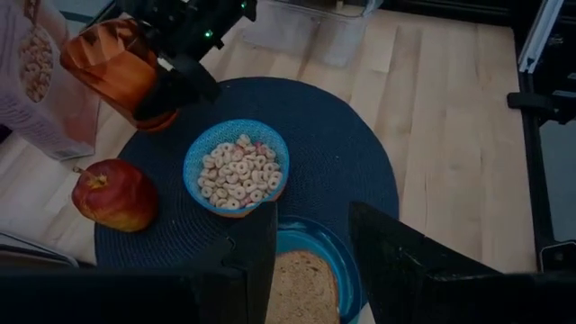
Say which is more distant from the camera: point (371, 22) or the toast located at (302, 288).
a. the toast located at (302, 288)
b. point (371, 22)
b
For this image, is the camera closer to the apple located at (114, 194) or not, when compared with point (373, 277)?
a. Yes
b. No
b
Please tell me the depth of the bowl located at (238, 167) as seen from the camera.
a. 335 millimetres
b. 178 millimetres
a
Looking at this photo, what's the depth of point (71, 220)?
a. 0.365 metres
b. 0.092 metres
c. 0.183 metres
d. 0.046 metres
a
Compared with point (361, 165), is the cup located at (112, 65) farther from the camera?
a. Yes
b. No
b
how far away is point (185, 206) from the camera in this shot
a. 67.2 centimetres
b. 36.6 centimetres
b
